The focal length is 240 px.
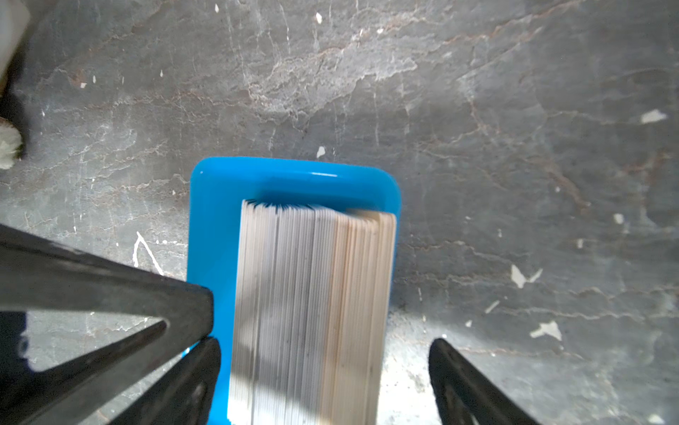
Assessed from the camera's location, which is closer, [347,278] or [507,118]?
[347,278]

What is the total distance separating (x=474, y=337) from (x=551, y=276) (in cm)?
4.2

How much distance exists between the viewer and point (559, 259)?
4.10 inches

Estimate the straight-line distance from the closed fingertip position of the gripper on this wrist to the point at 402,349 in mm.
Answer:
54

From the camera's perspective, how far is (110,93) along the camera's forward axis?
0.614 ft

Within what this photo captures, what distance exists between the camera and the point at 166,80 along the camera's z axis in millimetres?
169

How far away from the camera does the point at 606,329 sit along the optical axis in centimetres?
10.0

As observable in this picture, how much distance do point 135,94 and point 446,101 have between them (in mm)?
214

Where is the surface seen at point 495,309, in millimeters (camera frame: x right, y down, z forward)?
(80, 42, 112)

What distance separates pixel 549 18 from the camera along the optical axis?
103mm

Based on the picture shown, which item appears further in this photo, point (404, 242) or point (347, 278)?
point (404, 242)

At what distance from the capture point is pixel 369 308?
0.261 feet

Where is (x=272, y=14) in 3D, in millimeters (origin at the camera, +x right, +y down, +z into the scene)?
(-32, -112, 142)

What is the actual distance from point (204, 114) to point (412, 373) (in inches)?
7.58

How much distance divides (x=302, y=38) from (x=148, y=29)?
0.125m

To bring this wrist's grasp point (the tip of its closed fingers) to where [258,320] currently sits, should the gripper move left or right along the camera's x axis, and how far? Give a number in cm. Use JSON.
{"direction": "left", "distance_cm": 2.5}

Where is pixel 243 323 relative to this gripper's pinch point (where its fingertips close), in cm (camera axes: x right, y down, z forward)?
(-3.2, -0.9, 0.0)

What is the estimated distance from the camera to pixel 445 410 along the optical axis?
0.082 metres

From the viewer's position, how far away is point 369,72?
12.6 centimetres

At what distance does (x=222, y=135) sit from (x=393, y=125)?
107mm

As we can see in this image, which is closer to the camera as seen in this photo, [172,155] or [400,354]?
[400,354]

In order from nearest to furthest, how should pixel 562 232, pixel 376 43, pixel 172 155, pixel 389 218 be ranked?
pixel 389 218 < pixel 562 232 < pixel 376 43 < pixel 172 155

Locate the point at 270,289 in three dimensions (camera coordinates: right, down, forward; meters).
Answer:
(-0.021, 0.028, 0.091)

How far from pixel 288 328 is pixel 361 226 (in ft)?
0.150

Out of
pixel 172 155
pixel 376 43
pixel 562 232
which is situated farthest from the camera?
pixel 172 155

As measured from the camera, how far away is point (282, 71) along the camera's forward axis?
14.1cm

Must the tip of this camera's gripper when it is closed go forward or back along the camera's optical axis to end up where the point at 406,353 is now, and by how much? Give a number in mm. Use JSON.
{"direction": "forward", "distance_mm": 30}
